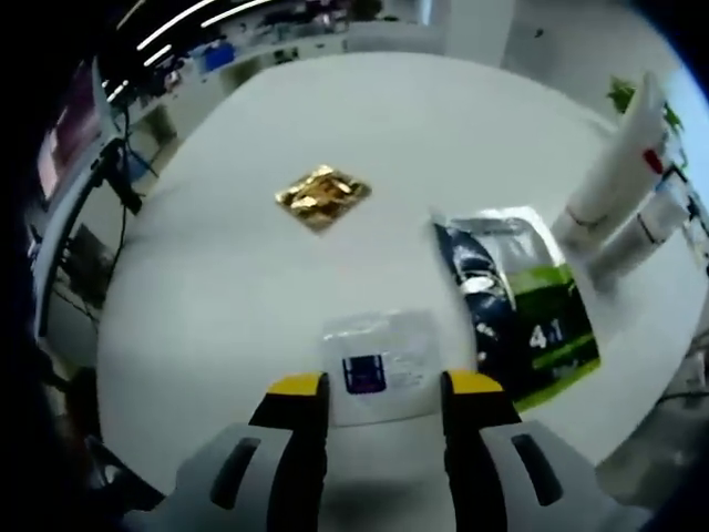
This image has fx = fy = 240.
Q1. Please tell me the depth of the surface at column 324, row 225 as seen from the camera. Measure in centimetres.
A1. 17.8 cm from the camera.

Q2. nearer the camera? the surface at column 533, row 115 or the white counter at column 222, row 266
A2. It looks like the white counter at column 222, row 266 is nearer.

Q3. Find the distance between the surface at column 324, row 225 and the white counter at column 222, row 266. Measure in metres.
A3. Just about 0.092 m.

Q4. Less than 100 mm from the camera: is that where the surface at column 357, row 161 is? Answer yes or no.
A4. no

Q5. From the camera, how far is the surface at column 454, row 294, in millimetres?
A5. 149 mm, roughly.

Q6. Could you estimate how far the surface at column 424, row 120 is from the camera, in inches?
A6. Roughly 10.5 in.

